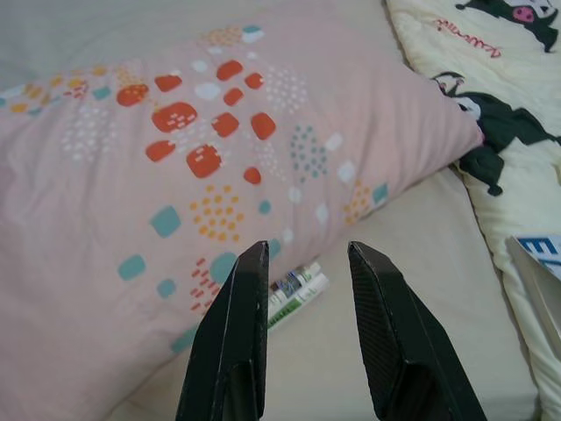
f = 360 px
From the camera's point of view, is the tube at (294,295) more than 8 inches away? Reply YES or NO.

YES

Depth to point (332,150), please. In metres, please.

Around 0.410 metres

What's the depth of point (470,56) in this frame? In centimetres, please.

Around 66.4 centimetres

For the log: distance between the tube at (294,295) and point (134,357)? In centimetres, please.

Around 17.6 centimetres

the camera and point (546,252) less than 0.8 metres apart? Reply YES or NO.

YES

